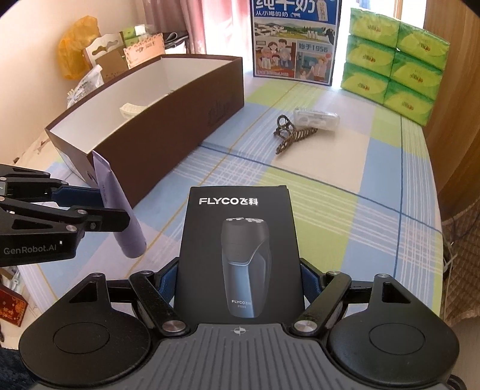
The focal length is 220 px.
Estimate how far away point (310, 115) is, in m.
0.36
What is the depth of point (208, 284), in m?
0.11
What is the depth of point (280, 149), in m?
0.35
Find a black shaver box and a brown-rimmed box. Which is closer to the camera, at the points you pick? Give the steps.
Black shaver box: at (239, 274), depth ≈ 11.5 cm
Brown-rimmed box: at (190, 94), depth ≈ 30.6 cm
Comparison: 11.5 < 30.6
Closer to the camera: black shaver box
